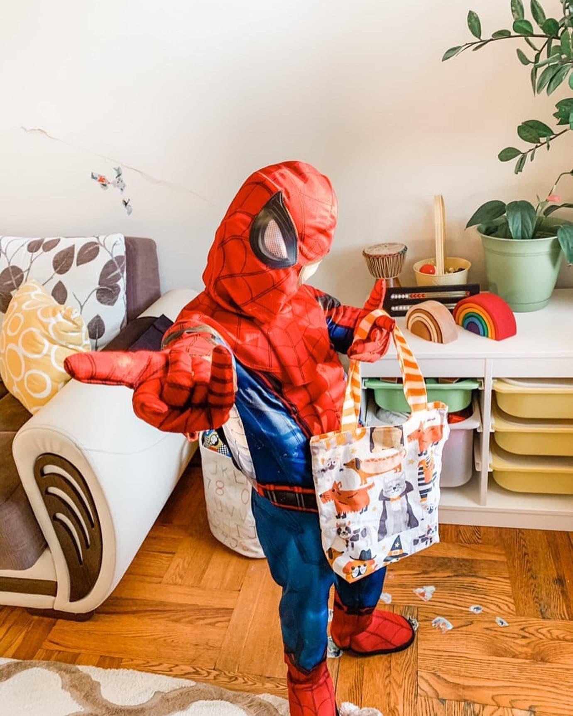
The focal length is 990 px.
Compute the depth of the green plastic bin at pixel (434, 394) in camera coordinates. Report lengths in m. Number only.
2.462
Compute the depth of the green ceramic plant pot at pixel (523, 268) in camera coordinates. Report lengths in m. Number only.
2.456
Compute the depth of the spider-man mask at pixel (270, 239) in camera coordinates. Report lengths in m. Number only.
1.704
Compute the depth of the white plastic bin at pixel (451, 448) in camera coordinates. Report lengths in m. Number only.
2.527
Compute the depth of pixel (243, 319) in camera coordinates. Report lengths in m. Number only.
1.784
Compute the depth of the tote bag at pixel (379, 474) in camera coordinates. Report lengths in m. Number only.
1.831
